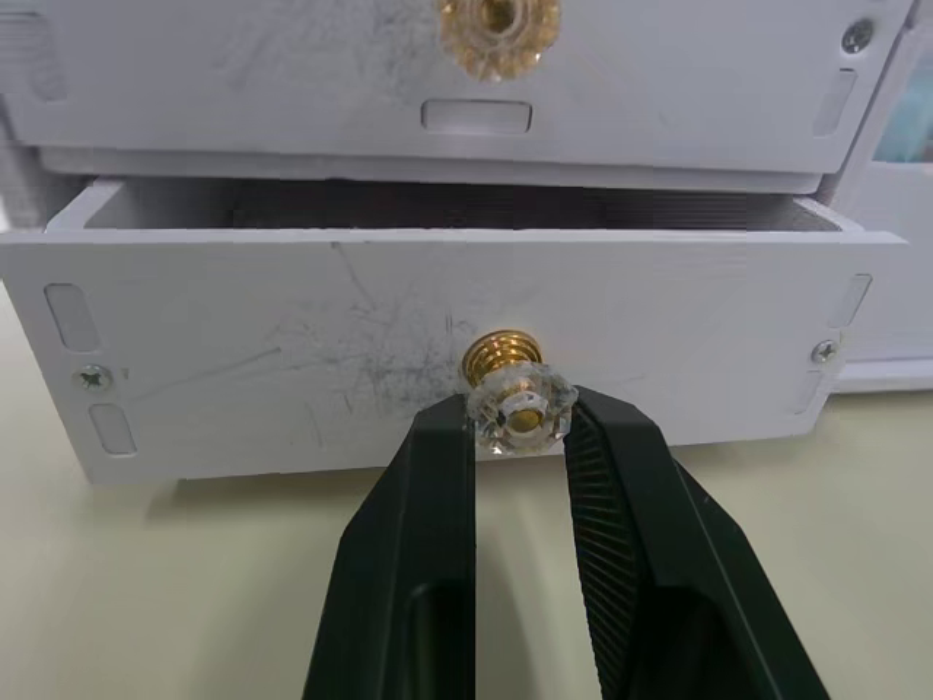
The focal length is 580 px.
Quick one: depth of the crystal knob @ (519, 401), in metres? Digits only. 0.088
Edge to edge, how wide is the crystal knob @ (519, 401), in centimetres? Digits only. 1.6
